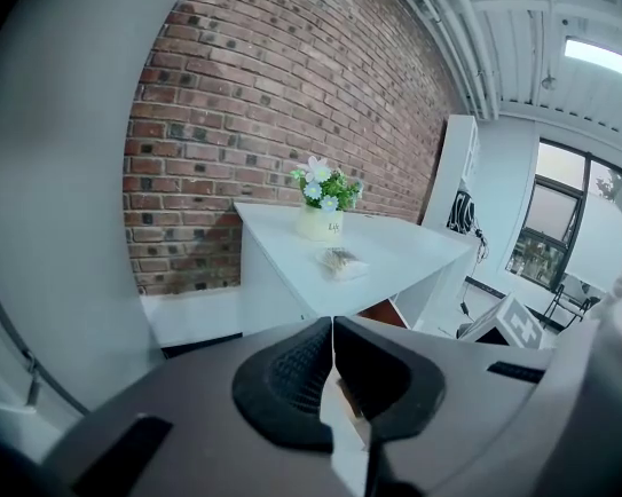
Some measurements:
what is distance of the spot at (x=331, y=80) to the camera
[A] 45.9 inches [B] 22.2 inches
[B] 22.2 inches
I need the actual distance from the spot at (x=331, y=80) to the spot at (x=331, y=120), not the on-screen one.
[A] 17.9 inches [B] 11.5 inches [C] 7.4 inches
[C] 7.4 inches
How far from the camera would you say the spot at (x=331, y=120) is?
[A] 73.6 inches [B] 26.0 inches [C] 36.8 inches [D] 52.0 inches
[B] 26.0 inches
